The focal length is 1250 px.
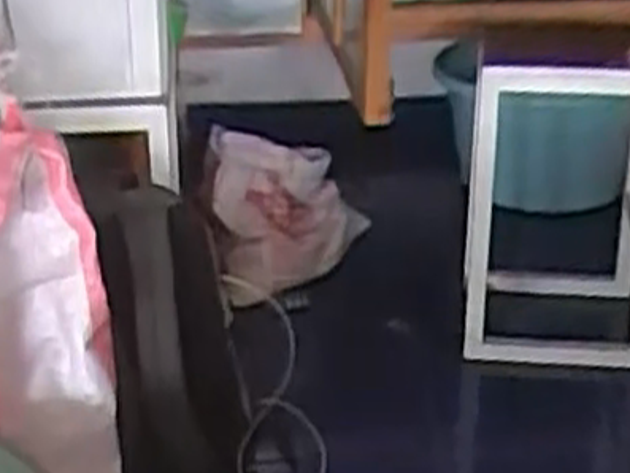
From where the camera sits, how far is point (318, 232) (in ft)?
8.135

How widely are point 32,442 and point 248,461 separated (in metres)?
0.369

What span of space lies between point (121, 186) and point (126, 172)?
2.0 cm

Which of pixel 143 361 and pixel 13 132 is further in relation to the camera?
pixel 143 361

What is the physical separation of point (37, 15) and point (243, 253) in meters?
0.722

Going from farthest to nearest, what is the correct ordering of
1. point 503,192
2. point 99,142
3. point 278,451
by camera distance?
1. point 503,192
2. point 278,451
3. point 99,142

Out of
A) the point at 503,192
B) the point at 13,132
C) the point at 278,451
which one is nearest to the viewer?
the point at 13,132

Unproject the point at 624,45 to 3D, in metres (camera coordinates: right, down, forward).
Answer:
(0.544, -0.337, 2.259)

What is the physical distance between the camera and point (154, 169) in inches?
65.47

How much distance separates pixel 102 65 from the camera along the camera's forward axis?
173.6 cm

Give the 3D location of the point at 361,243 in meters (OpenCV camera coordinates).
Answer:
(0.105, 0.017, 2.889)

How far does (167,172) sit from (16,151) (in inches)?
10.21

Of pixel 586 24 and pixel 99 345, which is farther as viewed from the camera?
pixel 586 24

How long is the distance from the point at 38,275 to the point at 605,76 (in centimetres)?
83.8

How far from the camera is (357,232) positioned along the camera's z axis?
2.789 metres

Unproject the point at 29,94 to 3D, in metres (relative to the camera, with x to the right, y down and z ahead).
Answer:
(-0.361, -0.180, 1.559)

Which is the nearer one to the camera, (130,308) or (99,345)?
(99,345)

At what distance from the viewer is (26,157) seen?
4.870 ft

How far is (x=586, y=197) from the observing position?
9.148 feet

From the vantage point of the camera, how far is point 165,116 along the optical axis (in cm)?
162.2

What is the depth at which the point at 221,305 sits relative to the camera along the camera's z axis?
1712 millimetres

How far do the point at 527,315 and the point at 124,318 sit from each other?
1.043 meters

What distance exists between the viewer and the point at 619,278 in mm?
2494
